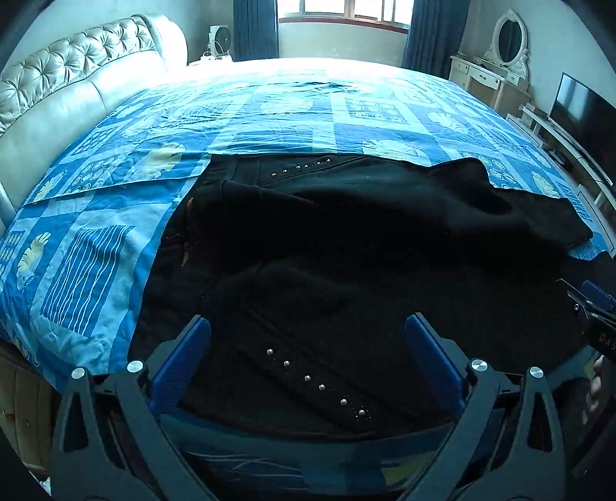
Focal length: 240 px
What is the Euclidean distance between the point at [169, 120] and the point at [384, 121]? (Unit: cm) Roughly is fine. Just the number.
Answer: 56
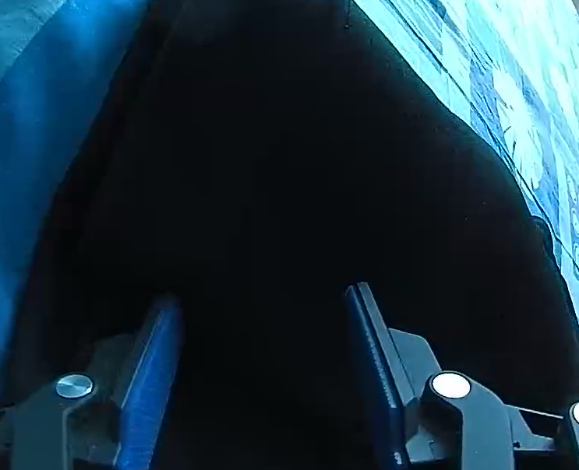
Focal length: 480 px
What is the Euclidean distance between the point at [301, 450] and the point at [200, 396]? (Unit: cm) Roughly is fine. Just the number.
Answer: 4
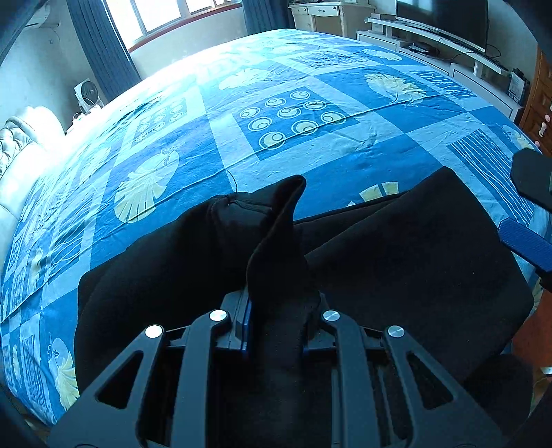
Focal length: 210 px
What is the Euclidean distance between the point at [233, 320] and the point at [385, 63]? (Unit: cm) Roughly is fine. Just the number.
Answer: 63
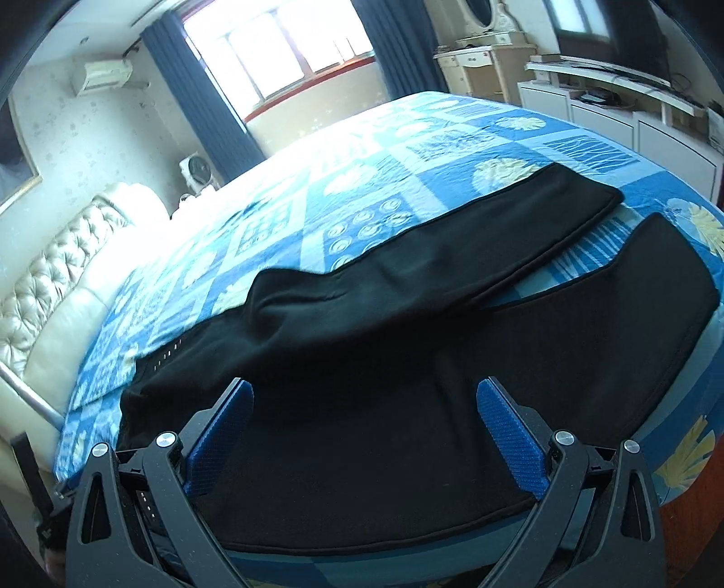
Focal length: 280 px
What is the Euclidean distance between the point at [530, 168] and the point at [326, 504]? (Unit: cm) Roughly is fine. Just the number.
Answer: 52
